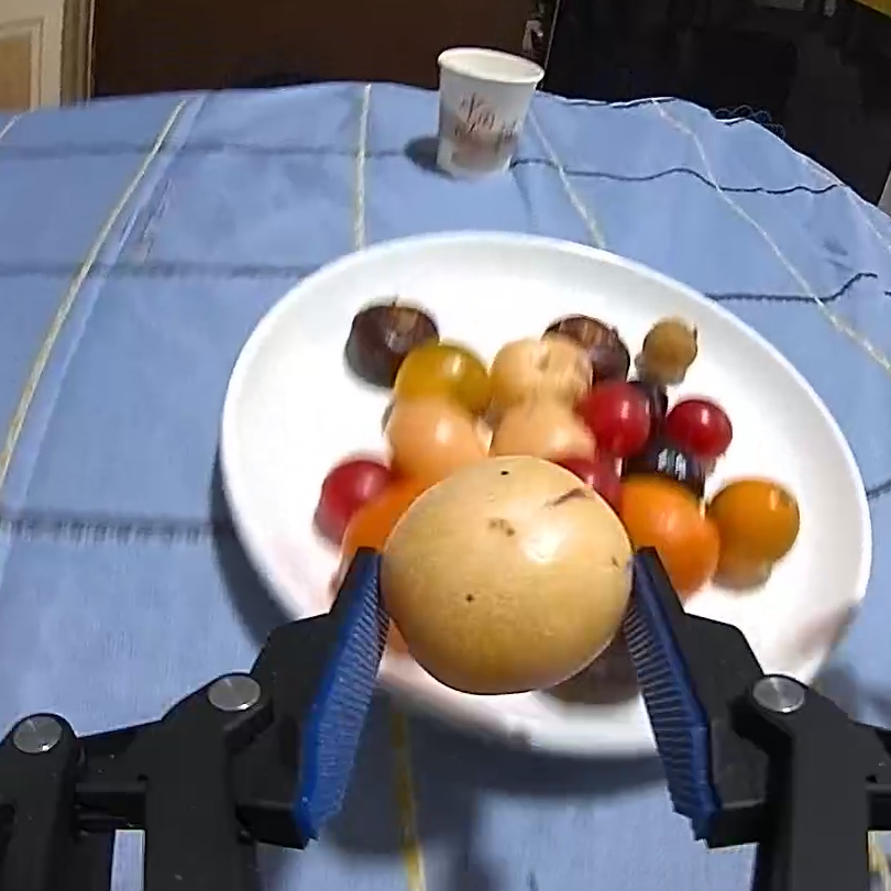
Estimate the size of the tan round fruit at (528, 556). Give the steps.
True span ~ 4.1 cm
Opposite edges: (420, 665), (594, 491)
Span in pixels = sqrt((594 - 420)**2 + (665 - 491)**2) = 246 px
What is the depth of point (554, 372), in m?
0.264
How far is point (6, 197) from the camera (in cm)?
35.0
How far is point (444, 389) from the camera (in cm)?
24.8
